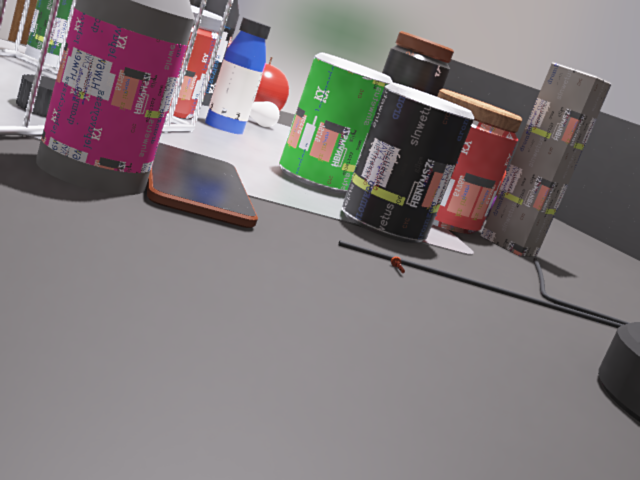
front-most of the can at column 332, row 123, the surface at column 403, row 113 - The surface at column 403, row 113
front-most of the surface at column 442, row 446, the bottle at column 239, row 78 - The surface at column 442, row 446
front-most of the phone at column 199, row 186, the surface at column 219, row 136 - The phone at column 199, row 186
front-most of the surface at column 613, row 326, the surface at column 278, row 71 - The surface at column 613, row 326
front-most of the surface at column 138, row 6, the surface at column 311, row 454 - The surface at column 311, row 454
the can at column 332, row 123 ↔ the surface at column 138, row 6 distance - 26.5 cm
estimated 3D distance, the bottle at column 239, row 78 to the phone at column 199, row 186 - 29.9 cm
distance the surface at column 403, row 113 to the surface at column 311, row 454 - 36.9 cm
